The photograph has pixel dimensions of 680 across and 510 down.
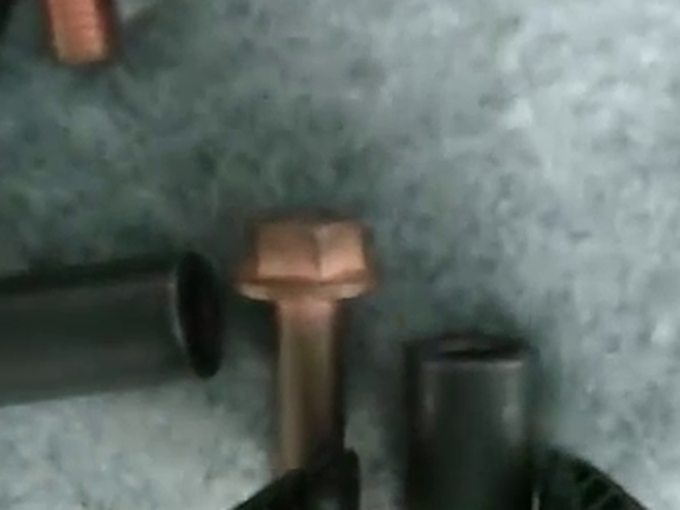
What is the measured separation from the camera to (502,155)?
0.120 metres

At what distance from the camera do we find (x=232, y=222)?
0.423 feet

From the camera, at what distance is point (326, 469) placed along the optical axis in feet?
0.386

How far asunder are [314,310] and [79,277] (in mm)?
32

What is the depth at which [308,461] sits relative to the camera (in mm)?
126

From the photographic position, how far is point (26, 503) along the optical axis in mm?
140

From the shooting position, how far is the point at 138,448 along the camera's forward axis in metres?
0.135

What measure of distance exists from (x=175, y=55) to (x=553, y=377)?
6.9 cm

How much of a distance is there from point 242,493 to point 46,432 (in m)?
0.031

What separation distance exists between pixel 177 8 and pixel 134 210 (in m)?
0.029

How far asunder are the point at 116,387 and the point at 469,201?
0.183ft

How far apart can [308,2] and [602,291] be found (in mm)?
56

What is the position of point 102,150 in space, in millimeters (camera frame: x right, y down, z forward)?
(-33, -15, 131)

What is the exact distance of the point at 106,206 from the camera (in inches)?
5.19

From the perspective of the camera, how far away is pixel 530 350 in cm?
11.9

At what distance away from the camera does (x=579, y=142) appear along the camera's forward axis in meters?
0.118

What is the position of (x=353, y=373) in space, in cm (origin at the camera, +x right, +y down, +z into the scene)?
(0.2, 1.7, 12.8)

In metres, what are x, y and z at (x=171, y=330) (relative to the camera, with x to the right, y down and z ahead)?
(-0.022, 0.010, 0.121)
